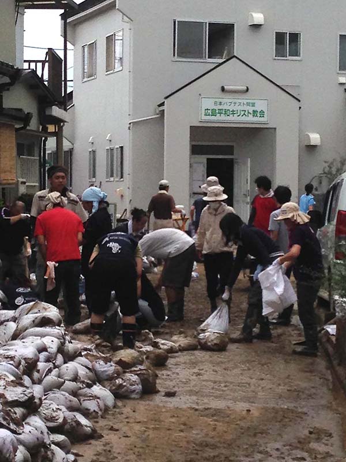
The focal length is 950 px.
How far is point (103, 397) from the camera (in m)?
8.141
